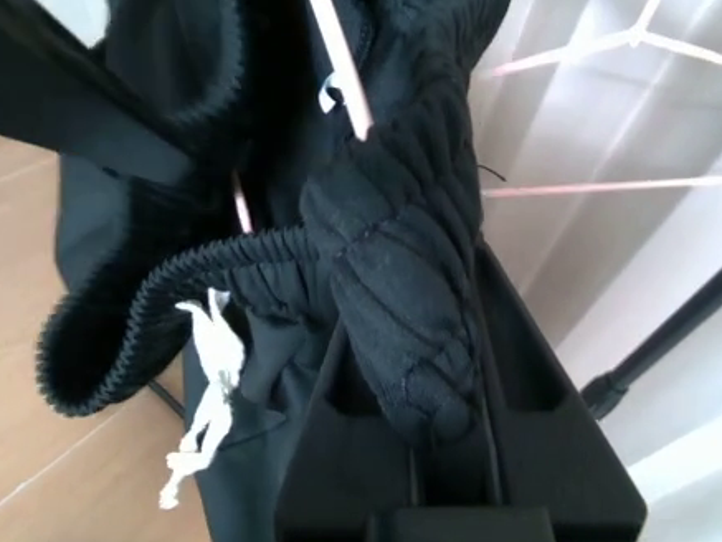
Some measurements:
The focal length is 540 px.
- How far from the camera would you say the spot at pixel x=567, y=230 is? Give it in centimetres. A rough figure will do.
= 79
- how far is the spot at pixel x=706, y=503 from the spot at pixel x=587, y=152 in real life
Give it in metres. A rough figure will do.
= 0.67
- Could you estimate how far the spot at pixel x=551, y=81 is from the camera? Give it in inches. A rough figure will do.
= 26
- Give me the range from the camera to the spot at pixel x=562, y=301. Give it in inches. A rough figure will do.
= 34
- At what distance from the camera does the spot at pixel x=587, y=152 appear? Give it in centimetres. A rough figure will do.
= 70
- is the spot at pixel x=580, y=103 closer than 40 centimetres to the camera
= Nope.
